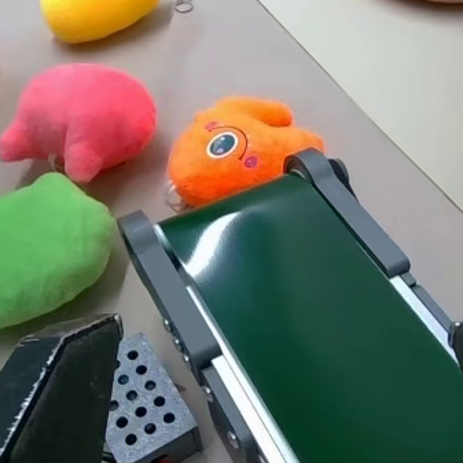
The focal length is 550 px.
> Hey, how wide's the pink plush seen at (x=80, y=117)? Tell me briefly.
Roughly 8.8 centimetres.
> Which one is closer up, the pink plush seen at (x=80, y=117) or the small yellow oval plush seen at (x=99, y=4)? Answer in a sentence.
I'd say the pink plush.
